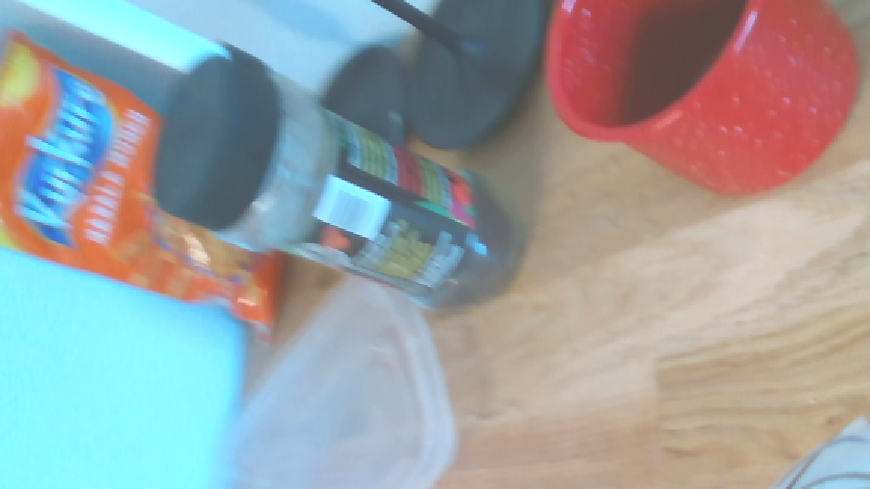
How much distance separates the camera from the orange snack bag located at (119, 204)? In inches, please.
About 23.2 inches from the camera.
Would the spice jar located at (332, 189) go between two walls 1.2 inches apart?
no
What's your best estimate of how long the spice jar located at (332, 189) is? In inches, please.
Probably 6.7 inches.
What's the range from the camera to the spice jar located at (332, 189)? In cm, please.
Depth: 37.8 centimetres.
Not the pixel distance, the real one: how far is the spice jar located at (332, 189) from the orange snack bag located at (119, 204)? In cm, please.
About 27.3 centimetres apart.
